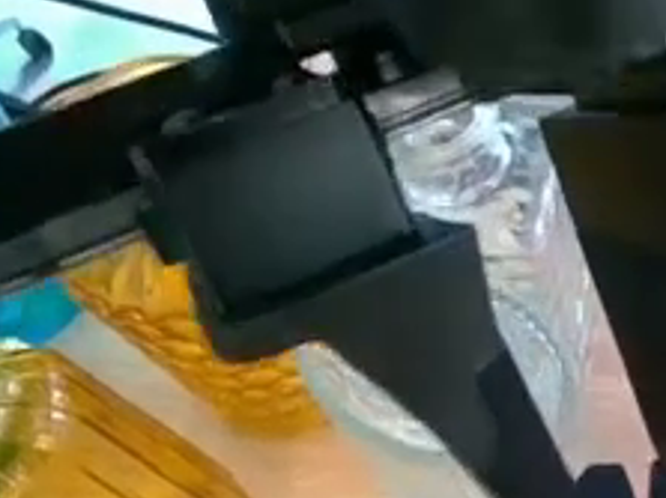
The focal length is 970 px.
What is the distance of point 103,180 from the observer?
0.124 metres

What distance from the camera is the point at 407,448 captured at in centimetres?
20.6

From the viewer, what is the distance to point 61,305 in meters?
0.350

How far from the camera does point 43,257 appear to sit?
12.4cm

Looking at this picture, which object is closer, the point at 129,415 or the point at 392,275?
the point at 392,275

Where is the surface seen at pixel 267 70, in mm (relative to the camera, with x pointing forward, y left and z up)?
(121, 7, 21)

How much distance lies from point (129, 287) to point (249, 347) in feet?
0.468

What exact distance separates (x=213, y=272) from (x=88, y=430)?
0.393 feet

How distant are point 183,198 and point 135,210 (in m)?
0.016

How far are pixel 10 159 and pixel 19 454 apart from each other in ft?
0.337

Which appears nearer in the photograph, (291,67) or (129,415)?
(291,67)

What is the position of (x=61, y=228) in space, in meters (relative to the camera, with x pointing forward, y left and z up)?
(0.123, 0.031, 0.002)

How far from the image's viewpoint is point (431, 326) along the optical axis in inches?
4.47

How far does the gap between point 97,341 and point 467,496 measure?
166 millimetres

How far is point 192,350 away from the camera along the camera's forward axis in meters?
0.252

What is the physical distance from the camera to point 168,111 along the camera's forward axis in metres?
0.126

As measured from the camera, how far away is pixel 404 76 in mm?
120

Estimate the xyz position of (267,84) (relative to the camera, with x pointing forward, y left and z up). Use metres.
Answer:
(0.122, 0.007, 0.019)

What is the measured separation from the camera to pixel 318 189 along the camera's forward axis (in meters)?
0.111
